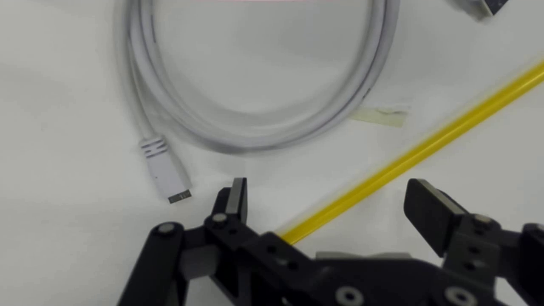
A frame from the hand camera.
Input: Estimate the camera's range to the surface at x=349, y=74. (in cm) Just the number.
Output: 14.7
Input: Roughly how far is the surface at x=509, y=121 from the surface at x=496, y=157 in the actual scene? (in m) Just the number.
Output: 0.022
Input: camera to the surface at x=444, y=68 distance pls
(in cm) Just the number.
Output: 15.0
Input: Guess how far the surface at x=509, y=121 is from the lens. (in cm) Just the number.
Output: 16.5
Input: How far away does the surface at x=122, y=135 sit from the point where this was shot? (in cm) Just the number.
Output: 14.7
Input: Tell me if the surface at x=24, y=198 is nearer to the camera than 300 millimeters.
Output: Yes.
